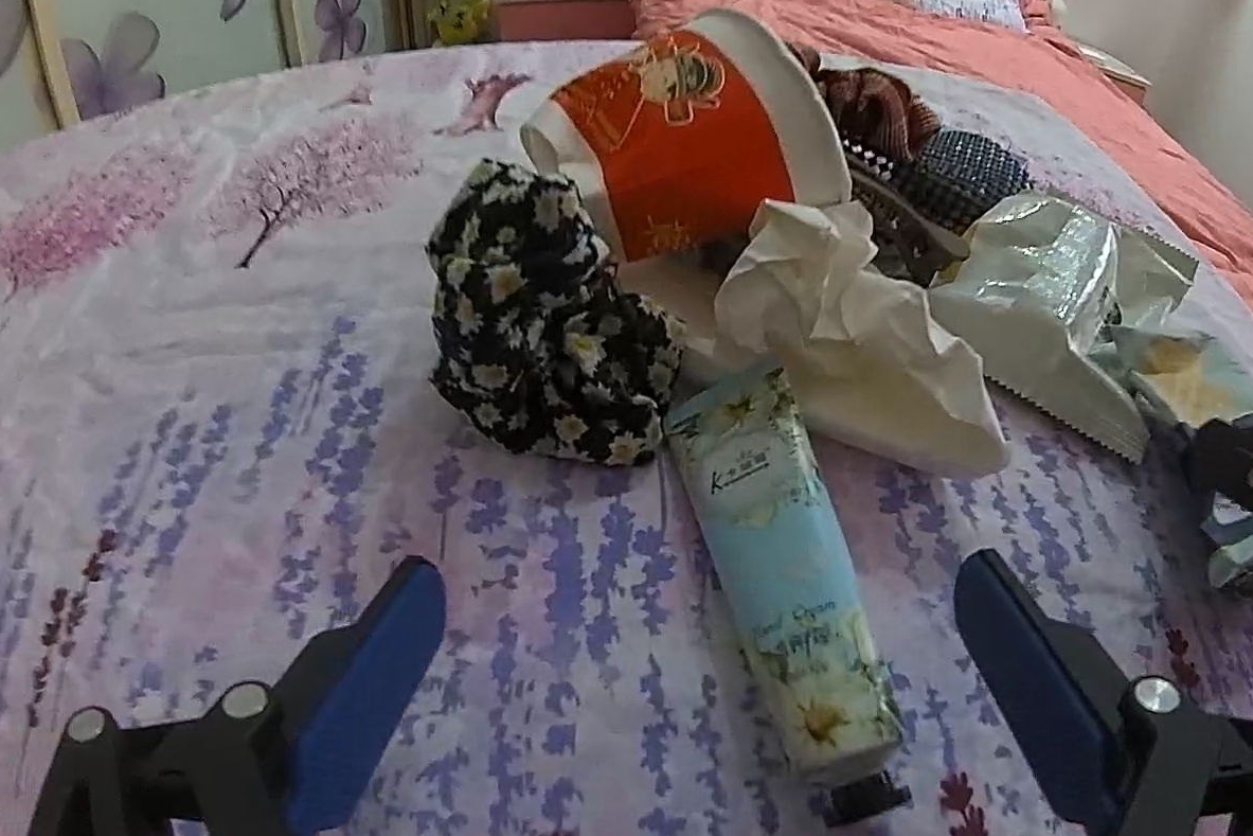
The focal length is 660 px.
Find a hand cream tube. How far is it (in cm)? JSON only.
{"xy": [783, 579], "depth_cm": 13.4}
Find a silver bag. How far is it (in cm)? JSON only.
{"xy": [1048, 292], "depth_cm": 20.2}
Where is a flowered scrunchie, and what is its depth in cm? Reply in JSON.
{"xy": [539, 324], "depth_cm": 14.7}
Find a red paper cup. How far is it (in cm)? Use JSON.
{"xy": [698, 144], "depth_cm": 17.9}
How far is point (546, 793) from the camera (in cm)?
11.2
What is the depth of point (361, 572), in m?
0.14
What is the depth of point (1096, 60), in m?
1.92
